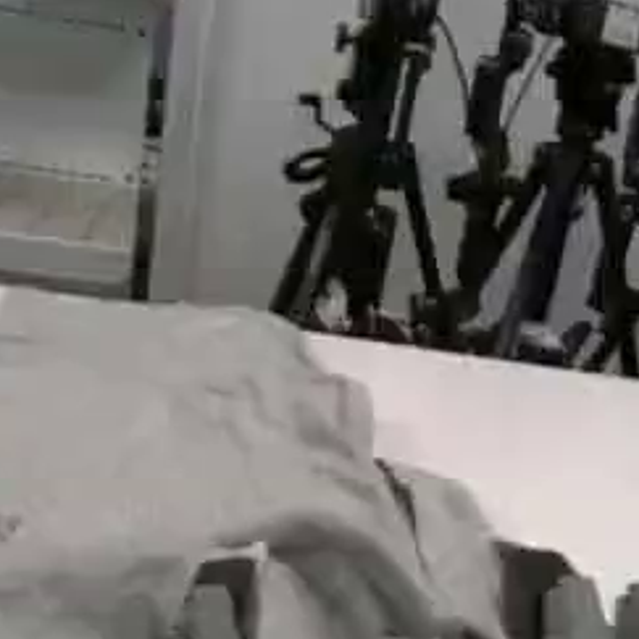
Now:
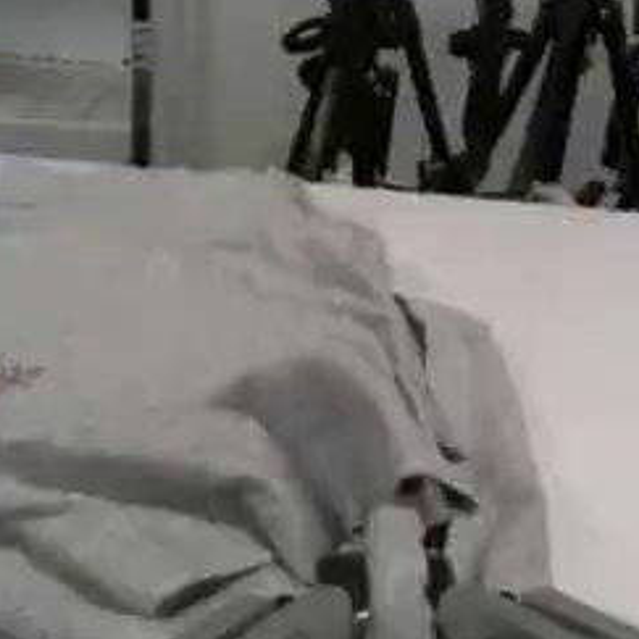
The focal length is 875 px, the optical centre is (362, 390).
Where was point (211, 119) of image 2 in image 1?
[208, 238]
